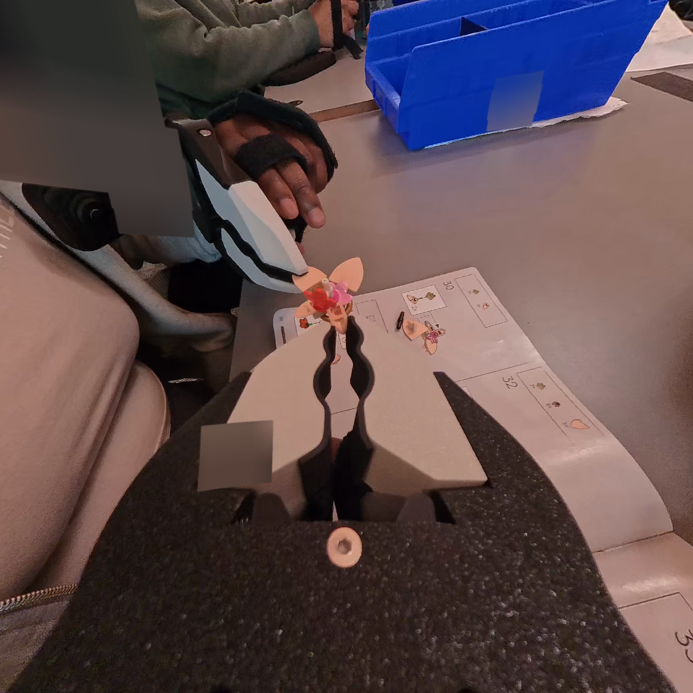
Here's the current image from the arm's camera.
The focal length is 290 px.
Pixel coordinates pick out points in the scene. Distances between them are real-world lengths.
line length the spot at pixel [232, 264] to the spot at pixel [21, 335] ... 12.4 centimeters.
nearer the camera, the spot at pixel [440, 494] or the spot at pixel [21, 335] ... The spot at pixel [440, 494].
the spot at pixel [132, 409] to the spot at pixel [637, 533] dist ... 32.1 centimeters.
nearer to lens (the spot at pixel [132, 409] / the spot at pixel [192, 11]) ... The spot at pixel [132, 409].
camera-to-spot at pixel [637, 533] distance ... 13.4 centimeters.
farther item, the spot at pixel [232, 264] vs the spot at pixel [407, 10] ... The spot at pixel [407, 10].
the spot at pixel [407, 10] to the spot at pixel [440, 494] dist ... 62.3 centimeters.
